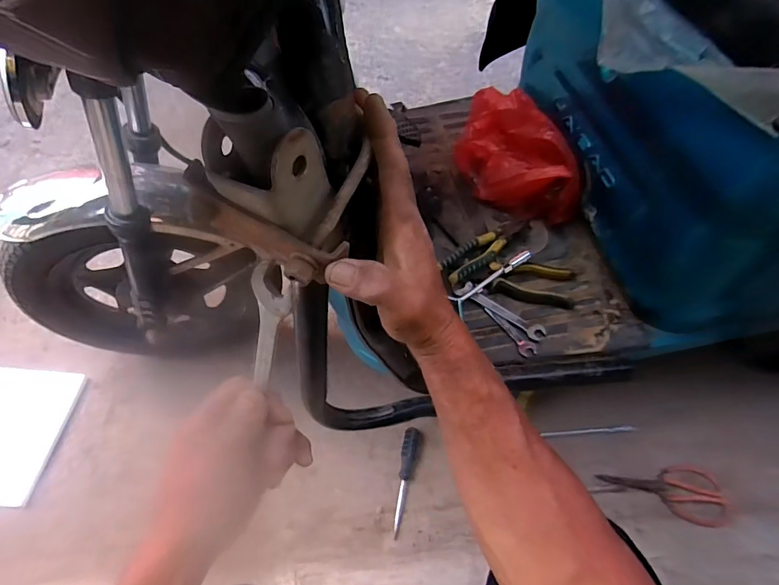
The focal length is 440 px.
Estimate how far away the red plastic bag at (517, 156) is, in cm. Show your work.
Edges: (518, 88), (518, 217)
Real size ~ 22.8 cm
Size in pixels = 217 - 88 = 129 px
Distance = focal length * real size / size in pixels = 440 * 22.8 / 129 = 77.8 cm
